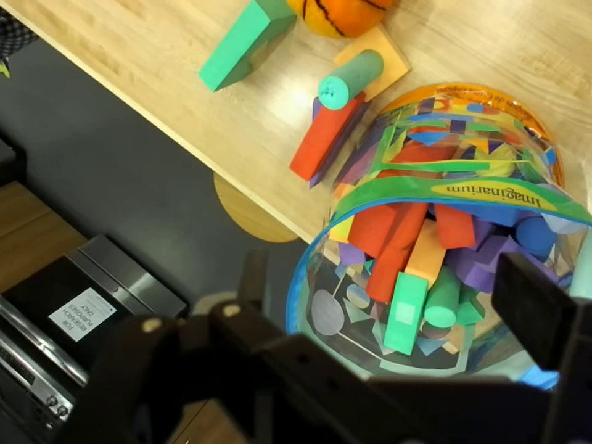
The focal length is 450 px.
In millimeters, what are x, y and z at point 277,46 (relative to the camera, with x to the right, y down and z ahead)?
(-27, -261, 673)

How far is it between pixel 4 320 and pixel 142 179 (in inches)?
38.05

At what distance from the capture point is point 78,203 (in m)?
2.816

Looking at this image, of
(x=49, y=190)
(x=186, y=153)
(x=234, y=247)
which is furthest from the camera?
(x=49, y=190)

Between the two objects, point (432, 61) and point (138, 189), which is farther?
point (138, 189)

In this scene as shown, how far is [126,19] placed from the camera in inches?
30.77

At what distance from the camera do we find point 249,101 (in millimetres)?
742

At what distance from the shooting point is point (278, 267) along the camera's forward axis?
92.51 inches

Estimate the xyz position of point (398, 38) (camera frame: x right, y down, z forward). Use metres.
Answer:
(0.133, -0.238, 0.585)

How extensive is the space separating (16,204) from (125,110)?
1023 millimetres

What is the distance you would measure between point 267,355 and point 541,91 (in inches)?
22.24

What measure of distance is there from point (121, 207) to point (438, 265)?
7.977ft

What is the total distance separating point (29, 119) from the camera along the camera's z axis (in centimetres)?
261.3

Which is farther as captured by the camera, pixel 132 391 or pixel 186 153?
pixel 186 153

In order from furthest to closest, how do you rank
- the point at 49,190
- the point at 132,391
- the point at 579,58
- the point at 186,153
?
the point at 49,190 → the point at 186,153 → the point at 579,58 → the point at 132,391

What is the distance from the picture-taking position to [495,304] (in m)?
0.161

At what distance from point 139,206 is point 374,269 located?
2251 mm

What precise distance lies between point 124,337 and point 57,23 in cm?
95.5

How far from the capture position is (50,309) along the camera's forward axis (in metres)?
2.378

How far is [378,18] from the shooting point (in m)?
0.541

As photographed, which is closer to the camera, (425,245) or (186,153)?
(425,245)

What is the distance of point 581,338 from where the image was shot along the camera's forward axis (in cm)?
10.0

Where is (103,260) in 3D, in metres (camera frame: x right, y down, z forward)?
(-1.145, 0.229, 2.703)
